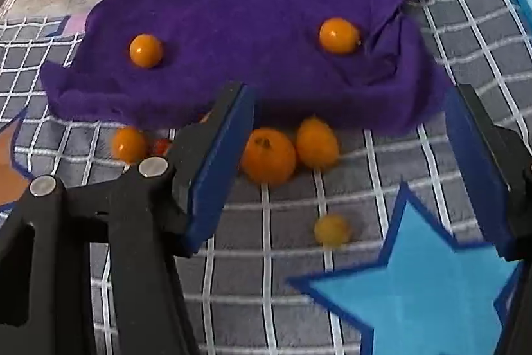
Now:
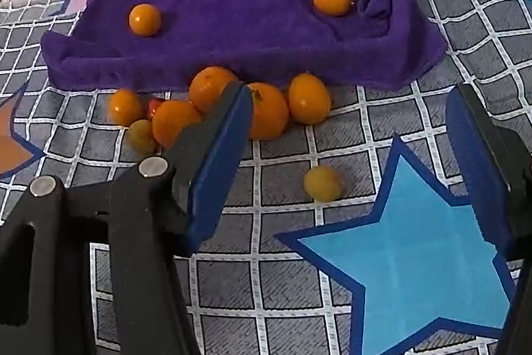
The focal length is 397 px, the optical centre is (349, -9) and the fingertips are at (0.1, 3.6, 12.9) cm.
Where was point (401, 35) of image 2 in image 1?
[409, 84]
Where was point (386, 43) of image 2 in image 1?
[394, 91]
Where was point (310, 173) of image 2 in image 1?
[319, 220]
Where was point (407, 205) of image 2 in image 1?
[413, 250]
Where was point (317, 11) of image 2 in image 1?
[323, 49]
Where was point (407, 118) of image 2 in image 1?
[413, 165]
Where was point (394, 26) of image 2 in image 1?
[402, 72]
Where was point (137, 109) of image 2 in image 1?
[142, 146]
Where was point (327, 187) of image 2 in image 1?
[336, 233]
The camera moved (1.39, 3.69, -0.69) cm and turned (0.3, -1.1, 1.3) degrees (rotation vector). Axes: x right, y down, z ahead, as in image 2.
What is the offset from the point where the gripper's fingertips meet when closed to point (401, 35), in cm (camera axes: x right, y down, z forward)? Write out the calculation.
Match in image 1: (409, 84)
Lens distortion: small
Without the rotation = (409, 84) rotated by (-0.3, 1.1, -1.3) degrees = (419, 85)
Disparity in y = 85 - 35 = 50 px
Pixels from centre = 85 - (-9) = 94 px
Depth = (focal length * move down - pixels from centre * move ahead) / disparity = (397 * 3.69 - 94 * (-0.69)) / 50 = (1464.93 - (-64.86)) / 50 = 1529.79 / 50 = 30.6 cm
Right of the camera = (x - centre x) * depth / focal length = (401 - 349) * 30.6 / 397 = 4.0 cm
Down from the camera = (y - centre y) * depth / focal length = (35 - (-9)) * 30.6 / 397 = 3.4 cm
From the fingertips = (right, down, depth) - fingertips = (4.0, 3.4, 30.6) - (0.1, 3.6, 12.9) = (3.9, -0.2, 17.7) cm
Would the fingertips close on that exact spot? no
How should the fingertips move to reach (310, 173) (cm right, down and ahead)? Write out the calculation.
Match in image 1: (319, 220)
Lens distortion: too large to triangulate
Depth by eye: about 24.2 cm
Right of the camera: about -2.6 cm
Down from the camera: about 12.0 cm
From the fingertips = (right, down, depth) - fingertips = (-2.6, 12.0, 24.2) - (0.1, 3.6, 12.9) = (-2.7, 8.4, 11.3) cm
Would the fingertips close on that exact spot? no
